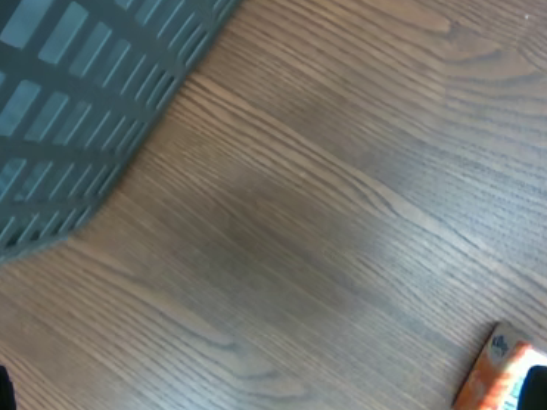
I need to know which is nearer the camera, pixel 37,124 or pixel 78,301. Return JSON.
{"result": "pixel 37,124"}
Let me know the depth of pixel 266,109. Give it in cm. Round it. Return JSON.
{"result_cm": 37}
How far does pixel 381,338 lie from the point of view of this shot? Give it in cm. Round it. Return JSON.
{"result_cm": 35}
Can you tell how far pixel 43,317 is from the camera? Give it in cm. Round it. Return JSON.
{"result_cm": 39}
